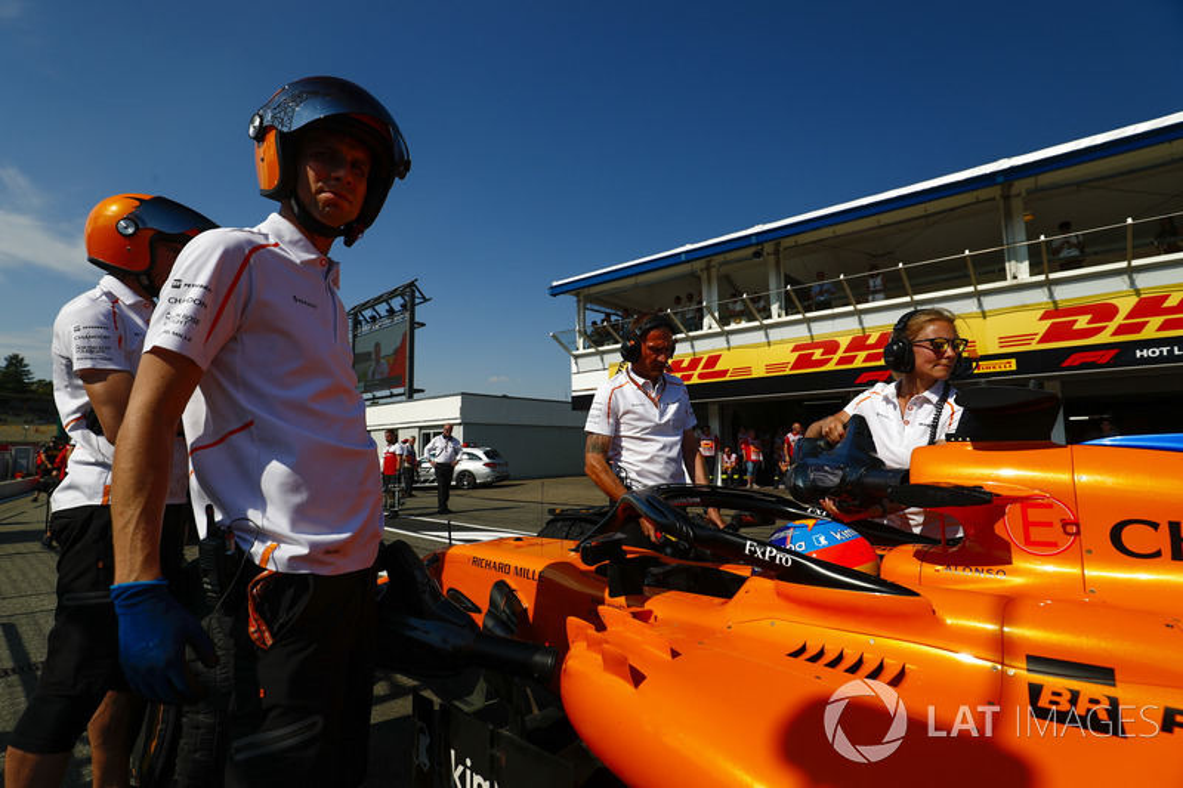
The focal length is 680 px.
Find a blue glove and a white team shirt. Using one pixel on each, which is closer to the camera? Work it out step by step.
Blue glove: pixel (158, 642), depth ≈ 107.0 cm
White team shirt: pixel (272, 398), depth ≈ 119.5 cm
Compare the depths: 107.0 < 119.5
Closer to the camera: blue glove
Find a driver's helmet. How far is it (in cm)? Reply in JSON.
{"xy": [337, 117], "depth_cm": 135.8}
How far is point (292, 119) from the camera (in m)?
1.343
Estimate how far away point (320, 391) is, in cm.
124.5
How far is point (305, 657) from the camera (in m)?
1.158
